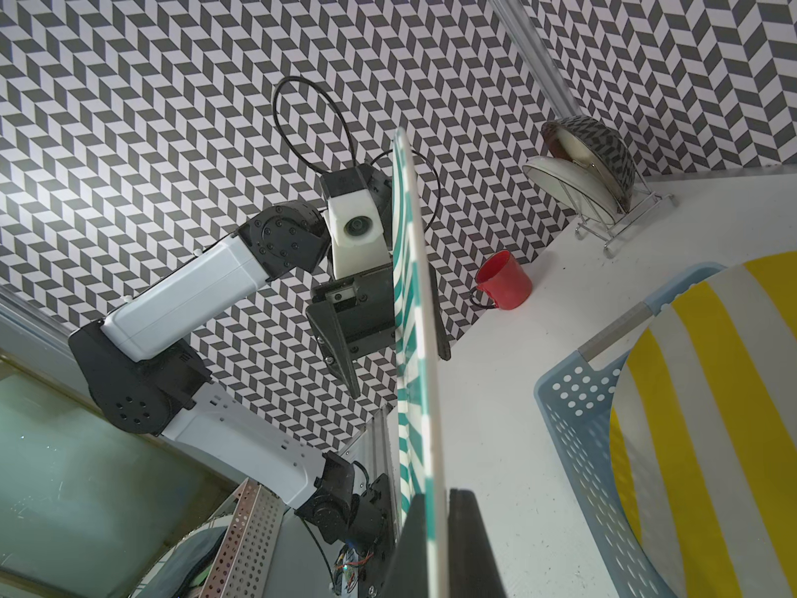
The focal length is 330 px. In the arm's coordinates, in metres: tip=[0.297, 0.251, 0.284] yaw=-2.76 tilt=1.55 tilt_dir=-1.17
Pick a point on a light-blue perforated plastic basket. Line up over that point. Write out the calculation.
Light-blue perforated plastic basket: pixel (576, 394)
Going straight down, the gripper lands: below the image
Offset right in the image ≈ 0.023 m
Offset up in the image ≈ 0.233 m
Image right, in the arm's axes = (cos(yaw), sin(yaw)) = (cos(-2.76), sin(-2.76)) = (-0.928, -0.372)
Image up, in the arm's axes = (-sin(yaw), cos(yaw)) = (0.372, -0.928)
Move = offset right × image right + offset up × image up = 0.023 × (-0.928, -0.372) + 0.233 × (0.372, -0.928) = (0.065, -0.225) m
New position = tip + move = (0.297, 0.251) + (0.065, -0.225) = (0.362, 0.026) m
Distance to move = √(0.065² + (-0.225)²) = 0.234 m
Lined up already (within 0.02 m)? 0.234 ≥ 0.02, so no
